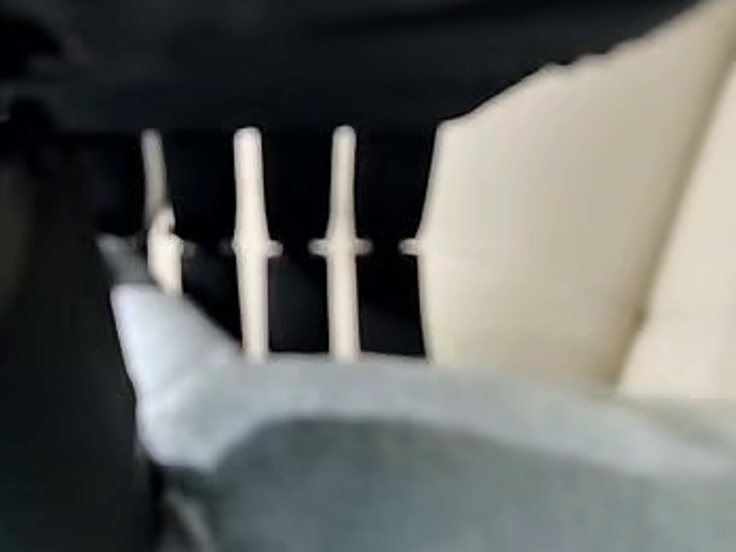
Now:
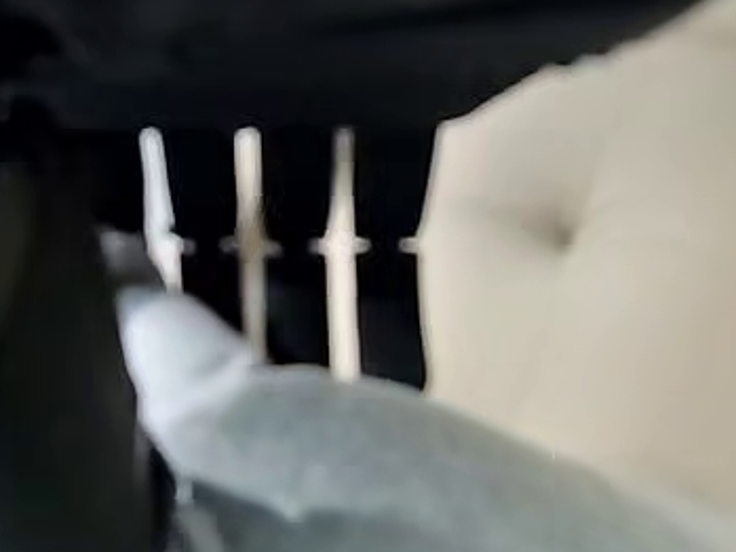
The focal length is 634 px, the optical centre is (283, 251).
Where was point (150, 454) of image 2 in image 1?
on the gripper
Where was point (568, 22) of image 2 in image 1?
on the gripper
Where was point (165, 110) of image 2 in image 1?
on the gripper
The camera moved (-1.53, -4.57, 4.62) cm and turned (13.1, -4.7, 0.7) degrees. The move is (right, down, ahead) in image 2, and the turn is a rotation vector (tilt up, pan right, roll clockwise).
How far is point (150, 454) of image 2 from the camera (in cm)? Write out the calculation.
Match in image 1: it moves with the camera, so can't triangulate
Estimated depth: about 7.4 cm
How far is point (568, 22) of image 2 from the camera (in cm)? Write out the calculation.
Match in image 1: it moves with the camera, so can't triangulate
Estimated depth: about 5.8 cm
